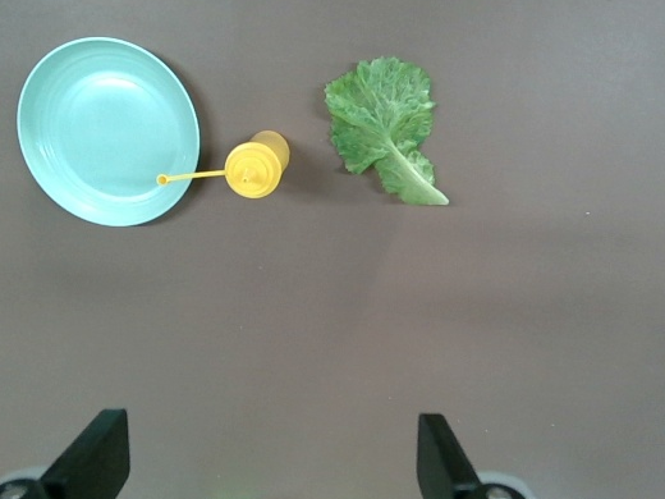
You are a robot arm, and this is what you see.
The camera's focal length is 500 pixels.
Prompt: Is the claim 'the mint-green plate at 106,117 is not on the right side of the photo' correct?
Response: yes

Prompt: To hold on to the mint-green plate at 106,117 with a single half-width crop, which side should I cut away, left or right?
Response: right

